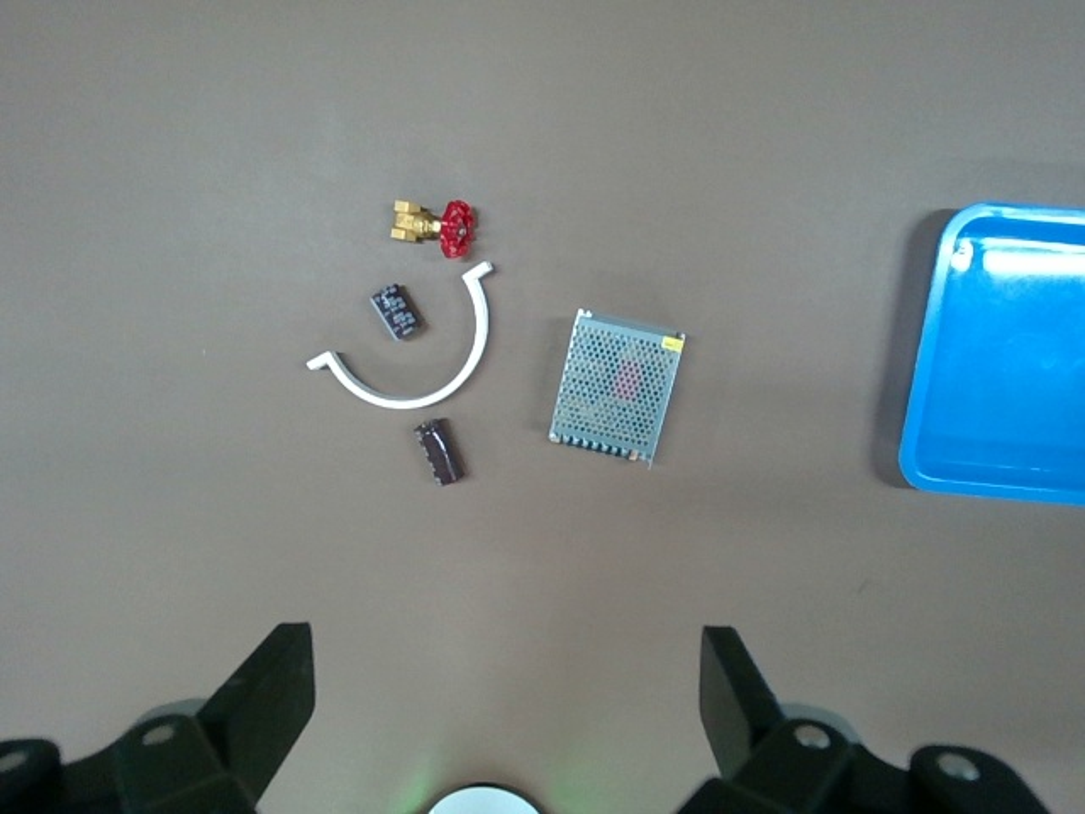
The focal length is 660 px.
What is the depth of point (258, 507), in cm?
67.5
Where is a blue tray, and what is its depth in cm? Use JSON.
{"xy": [995, 406], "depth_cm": 62.8}
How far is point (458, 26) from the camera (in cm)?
58.5
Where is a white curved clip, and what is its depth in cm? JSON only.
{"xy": [329, 360], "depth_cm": 62.1}
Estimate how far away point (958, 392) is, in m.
0.63
